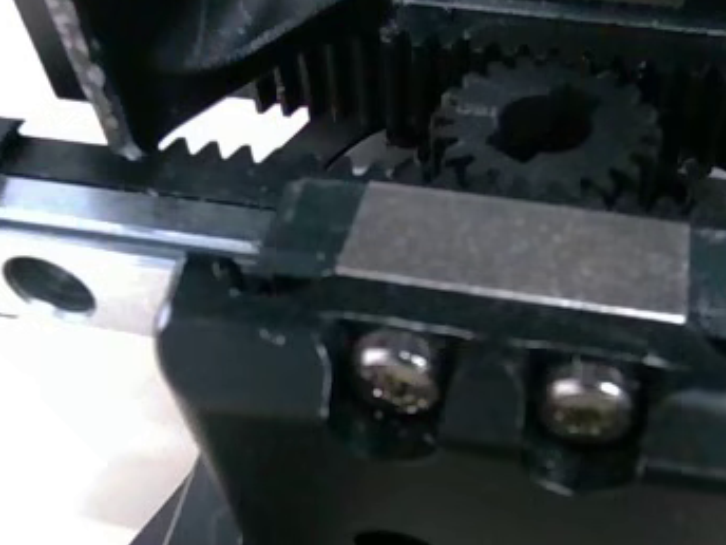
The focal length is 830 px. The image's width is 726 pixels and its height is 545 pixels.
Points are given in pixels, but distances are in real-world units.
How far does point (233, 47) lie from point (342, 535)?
3.6 cm

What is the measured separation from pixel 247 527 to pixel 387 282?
0.020 meters

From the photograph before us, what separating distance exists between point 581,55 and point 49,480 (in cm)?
8.6

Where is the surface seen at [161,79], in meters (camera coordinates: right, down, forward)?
(-0.014, -0.013, 0.062)

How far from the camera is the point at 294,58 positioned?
7.1cm

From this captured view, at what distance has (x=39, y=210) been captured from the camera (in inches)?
2.47

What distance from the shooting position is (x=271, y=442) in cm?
5.1

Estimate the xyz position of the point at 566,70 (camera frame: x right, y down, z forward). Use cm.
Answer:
(1.5, -1.5, 6.3)

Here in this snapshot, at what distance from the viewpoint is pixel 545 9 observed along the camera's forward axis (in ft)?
0.230

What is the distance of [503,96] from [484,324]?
21 millimetres

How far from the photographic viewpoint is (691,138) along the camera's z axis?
0.068 meters

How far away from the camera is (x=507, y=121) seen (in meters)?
0.061

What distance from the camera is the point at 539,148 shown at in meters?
0.064

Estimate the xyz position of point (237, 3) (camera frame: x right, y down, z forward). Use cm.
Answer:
(-0.9, -2.0, 6.6)

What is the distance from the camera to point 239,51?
6.5cm

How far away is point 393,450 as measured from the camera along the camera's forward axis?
0.050 m

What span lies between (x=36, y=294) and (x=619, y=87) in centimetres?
4.5

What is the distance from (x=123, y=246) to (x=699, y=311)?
0.037m
